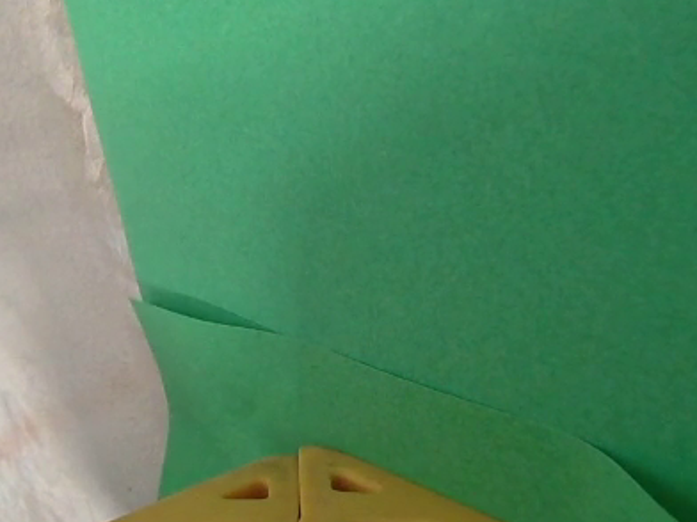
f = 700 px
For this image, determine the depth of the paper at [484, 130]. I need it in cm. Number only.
5.6

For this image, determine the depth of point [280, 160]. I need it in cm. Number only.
7.6

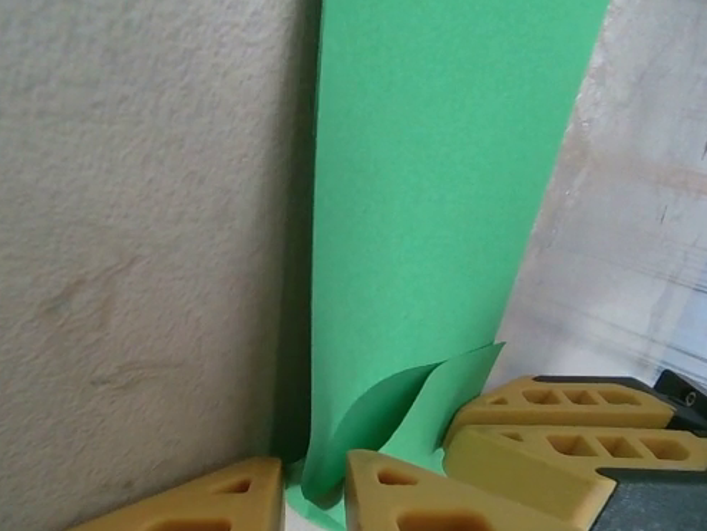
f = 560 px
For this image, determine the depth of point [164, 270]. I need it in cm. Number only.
6.6

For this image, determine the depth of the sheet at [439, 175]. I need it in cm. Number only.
10.4

